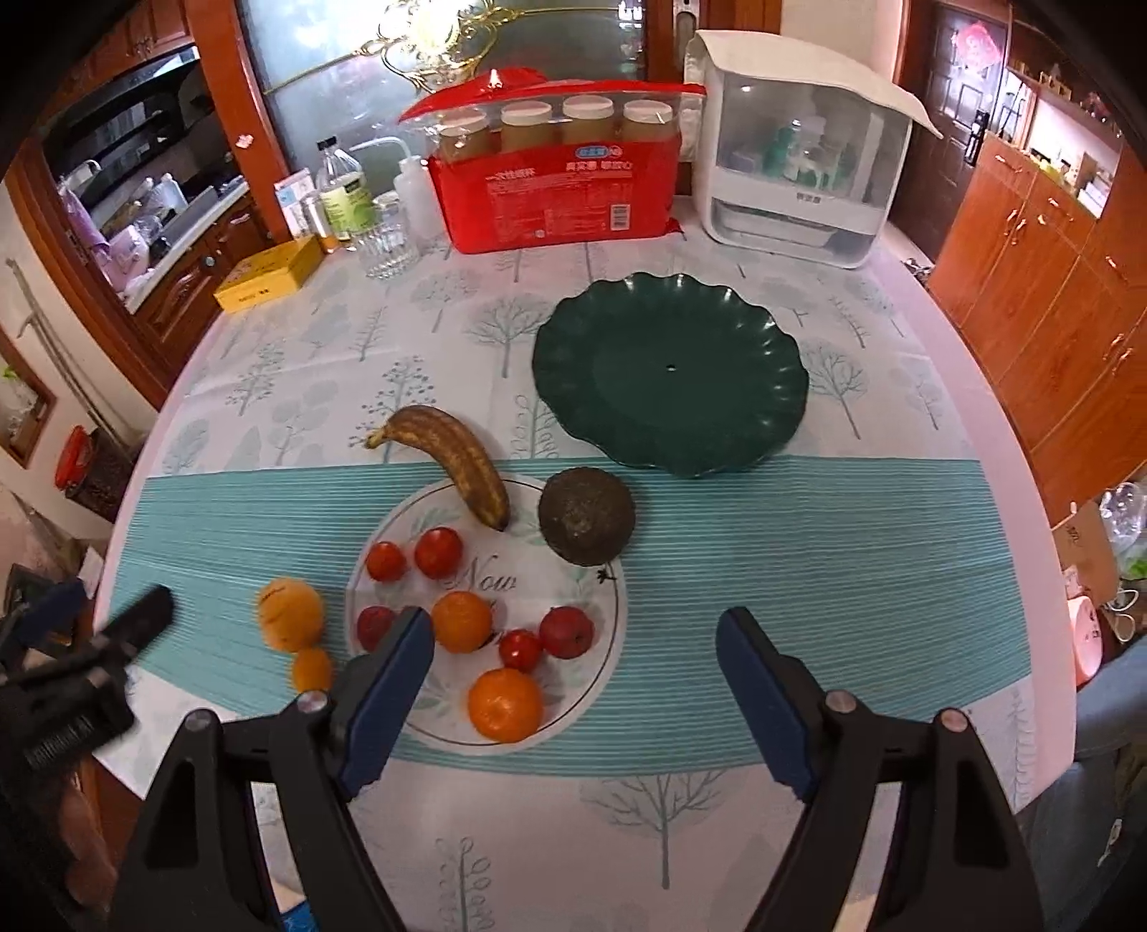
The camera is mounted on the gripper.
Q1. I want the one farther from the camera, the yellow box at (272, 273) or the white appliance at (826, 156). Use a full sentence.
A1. Of the yellow box at (272, 273) and the white appliance at (826, 156), the one farther from the camera is the yellow box.

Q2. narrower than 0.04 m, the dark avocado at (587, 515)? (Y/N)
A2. N

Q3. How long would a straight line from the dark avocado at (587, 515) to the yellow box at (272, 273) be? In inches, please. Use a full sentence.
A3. Taking depth into account, the dark avocado at (587, 515) and the yellow box at (272, 273) are 24.1 in apart.

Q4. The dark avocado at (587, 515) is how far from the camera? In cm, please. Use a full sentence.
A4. The dark avocado at (587, 515) appears at a camera distance of 25.9 cm.

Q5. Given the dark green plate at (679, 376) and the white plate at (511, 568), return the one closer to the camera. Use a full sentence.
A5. Between the dark green plate at (679, 376) and the white plate at (511, 568), the lens is nearest to the white plate.

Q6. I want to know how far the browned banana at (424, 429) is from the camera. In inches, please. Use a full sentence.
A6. Relative to the camera, the browned banana at (424, 429) sits at a depth of 12.8 in.

